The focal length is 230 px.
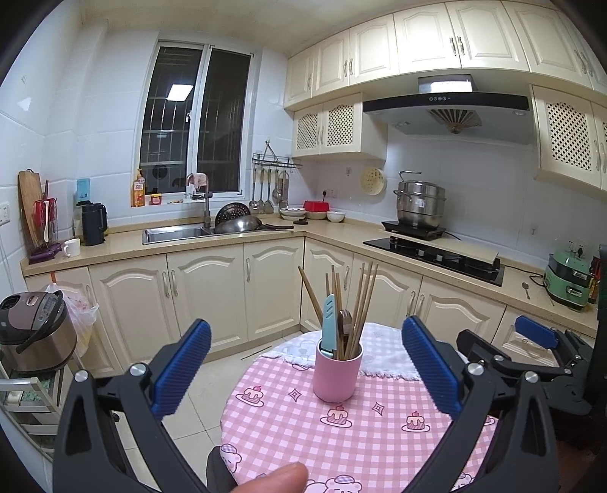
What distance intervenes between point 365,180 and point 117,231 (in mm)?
1853

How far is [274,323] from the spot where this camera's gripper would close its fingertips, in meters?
1.495

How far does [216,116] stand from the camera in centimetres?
150.1

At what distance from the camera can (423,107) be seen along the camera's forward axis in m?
0.855

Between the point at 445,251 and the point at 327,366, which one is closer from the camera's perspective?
the point at 327,366

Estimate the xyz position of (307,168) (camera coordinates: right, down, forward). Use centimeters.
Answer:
(1.6, -79.3, 206.4)

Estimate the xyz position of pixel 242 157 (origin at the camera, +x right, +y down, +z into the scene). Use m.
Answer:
(-0.509, -0.785, 1.735)

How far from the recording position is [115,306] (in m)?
0.840

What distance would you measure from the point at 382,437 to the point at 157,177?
72.10 inches

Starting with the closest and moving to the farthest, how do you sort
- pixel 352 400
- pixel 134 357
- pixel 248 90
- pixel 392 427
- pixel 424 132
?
pixel 392 427 → pixel 352 400 → pixel 134 357 → pixel 424 132 → pixel 248 90

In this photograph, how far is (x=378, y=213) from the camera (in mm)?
1710

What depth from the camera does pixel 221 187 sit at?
172.1cm

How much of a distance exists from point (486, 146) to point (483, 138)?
0.058m

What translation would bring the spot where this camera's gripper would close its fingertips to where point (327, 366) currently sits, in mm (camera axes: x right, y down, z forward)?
(36, 149, 220)

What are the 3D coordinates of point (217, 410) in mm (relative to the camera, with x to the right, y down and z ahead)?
(-453, 806, 947)

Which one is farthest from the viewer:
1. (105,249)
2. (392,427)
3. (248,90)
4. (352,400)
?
(248,90)

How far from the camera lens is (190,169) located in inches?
59.44

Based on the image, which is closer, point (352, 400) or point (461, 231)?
point (352, 400)

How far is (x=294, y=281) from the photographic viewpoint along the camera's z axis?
61.48 inches

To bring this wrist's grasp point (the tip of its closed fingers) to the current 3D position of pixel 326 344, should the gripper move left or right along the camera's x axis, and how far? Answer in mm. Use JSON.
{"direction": "right", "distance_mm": 36}

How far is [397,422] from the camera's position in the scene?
310mm

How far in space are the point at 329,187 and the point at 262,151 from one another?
685mm

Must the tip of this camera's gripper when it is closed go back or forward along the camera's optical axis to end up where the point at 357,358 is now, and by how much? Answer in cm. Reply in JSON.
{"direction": "forward", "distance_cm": 21.4}

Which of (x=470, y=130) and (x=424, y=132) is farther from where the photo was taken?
(x=424, y=132)

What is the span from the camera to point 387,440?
10.82 inches

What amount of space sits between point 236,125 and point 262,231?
1000 millimetres

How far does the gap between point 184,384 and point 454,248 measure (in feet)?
3.783
